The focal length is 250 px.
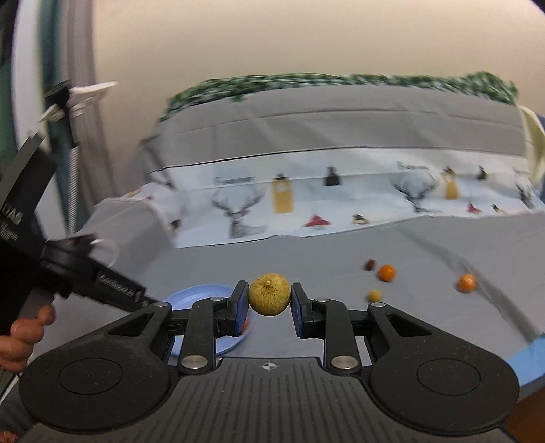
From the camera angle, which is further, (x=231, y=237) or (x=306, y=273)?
(x=231, y=237)

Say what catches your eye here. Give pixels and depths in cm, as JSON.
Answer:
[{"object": "rough yellow-green round fruit", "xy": [269, 295], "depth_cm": 12.3}]

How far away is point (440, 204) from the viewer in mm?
762

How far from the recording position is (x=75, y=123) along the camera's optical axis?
2.274ft

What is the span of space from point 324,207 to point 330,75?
532mm

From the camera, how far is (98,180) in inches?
37.73

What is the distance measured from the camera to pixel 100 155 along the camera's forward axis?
0.985 meters

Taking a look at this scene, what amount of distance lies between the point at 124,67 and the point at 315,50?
2.855 ft

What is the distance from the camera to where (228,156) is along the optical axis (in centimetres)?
83.0

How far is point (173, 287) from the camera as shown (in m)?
0.580

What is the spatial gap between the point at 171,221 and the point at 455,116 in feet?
3.524

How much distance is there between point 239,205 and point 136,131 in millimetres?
659

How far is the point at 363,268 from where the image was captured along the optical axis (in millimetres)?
571

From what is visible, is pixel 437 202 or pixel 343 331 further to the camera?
pixel 437 202

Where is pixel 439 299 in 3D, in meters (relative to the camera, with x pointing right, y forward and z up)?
(0.346, 0.428, -0.145)

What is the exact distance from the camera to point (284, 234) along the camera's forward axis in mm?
764

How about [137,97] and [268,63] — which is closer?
[268,63]

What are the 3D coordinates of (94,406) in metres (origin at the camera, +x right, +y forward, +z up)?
(-0.037, 0.034, -0.038)
